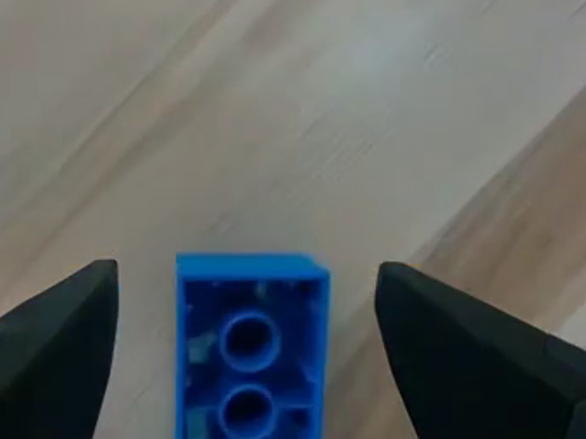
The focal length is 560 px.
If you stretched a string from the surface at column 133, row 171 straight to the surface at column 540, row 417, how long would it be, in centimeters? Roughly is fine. 9
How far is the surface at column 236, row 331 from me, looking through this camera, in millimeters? 119
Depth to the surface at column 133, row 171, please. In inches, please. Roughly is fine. 5
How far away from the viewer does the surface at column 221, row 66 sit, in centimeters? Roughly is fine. 13
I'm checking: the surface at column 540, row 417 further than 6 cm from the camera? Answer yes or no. yes
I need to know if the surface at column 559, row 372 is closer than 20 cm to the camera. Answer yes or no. yes
